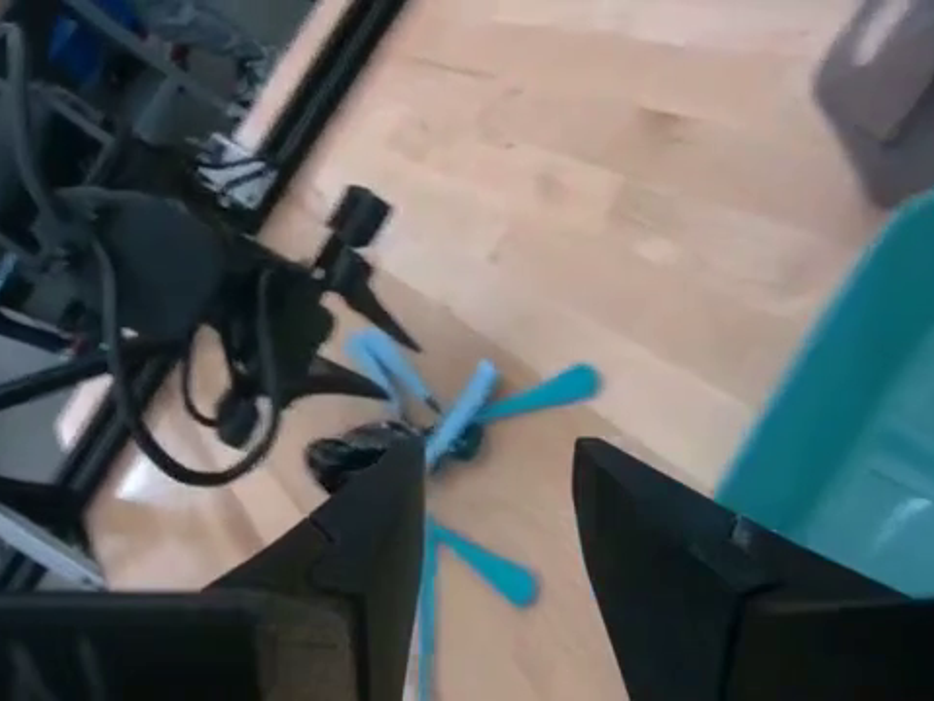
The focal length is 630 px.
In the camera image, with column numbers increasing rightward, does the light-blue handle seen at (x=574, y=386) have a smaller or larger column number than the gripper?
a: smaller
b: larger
b
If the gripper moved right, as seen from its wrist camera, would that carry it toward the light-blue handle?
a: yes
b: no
a
